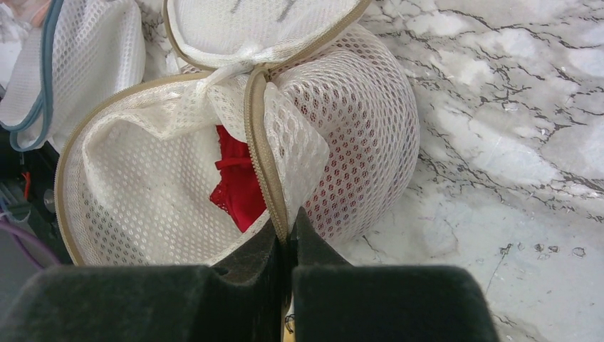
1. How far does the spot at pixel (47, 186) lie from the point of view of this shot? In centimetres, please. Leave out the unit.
38.6
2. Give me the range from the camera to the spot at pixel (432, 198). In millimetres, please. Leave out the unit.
206
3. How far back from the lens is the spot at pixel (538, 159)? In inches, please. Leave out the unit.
7.1
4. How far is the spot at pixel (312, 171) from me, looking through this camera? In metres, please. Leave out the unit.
0.136
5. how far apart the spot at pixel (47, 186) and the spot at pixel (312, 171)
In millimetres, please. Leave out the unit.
413
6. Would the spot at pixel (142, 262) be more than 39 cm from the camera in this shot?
no
